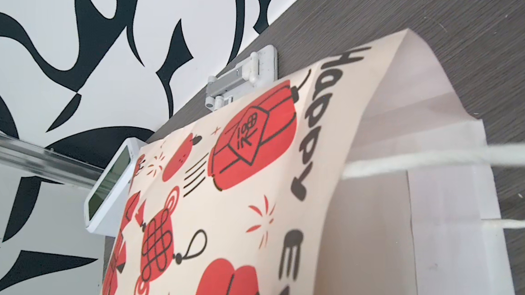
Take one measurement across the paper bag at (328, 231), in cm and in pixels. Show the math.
Actual size ~ 25.7 cm
Endpoints: (120, 233), (500, 231)
Size in pixels = sqrt((500 - 120)**2 + (233 - 231)**2) = 380 px
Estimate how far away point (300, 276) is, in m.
0.08
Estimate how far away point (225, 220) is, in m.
0.14
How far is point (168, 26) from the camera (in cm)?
43.6
